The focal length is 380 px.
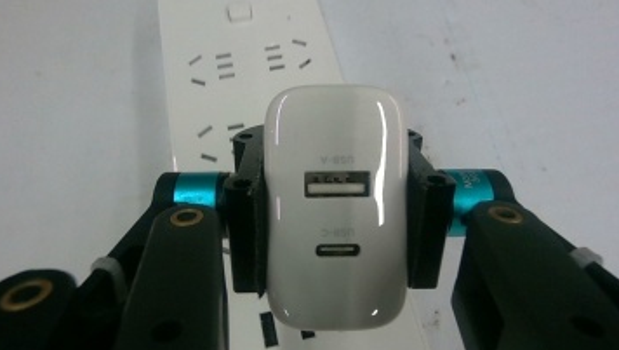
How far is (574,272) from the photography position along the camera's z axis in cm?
6.2

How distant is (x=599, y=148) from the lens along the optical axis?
215mm

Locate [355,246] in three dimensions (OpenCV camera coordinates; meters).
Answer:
(0.011, 0.018, 0.093)

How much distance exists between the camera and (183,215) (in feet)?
0.26

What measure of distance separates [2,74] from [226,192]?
0.715ft

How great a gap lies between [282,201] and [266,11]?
14.5 centimetres

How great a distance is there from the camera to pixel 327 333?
14.1 cm

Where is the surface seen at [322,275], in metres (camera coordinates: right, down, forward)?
(0.003, 0.025, 0.094)

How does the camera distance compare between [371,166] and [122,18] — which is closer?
[371,166]

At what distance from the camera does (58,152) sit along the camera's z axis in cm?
19.6

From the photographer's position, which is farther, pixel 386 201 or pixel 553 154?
pixel 553 154

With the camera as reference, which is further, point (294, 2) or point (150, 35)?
point (150, 35)

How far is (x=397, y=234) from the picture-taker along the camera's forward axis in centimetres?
9.4

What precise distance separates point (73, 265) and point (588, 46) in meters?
0.32

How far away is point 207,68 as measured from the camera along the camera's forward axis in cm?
18.6

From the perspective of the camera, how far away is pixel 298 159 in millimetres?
93

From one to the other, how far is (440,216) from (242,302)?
88mm

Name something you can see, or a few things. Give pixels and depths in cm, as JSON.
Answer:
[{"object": "white charger", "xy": [334, 208], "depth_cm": 9.3}]
